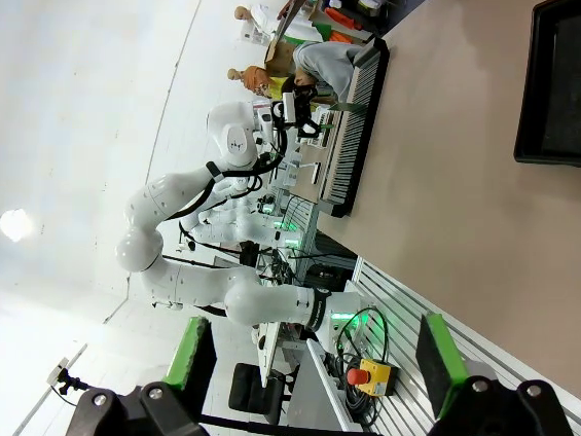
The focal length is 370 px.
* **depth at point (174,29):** 190 inches
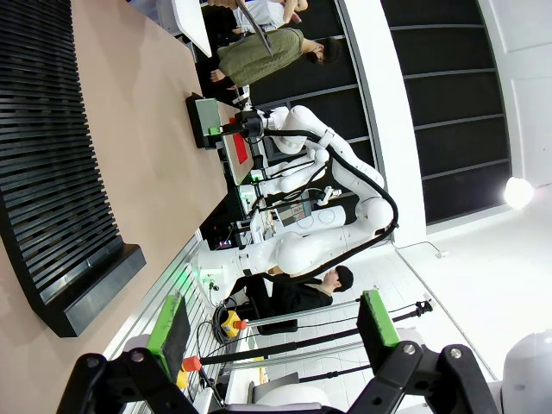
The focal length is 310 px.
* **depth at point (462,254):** 168 inches
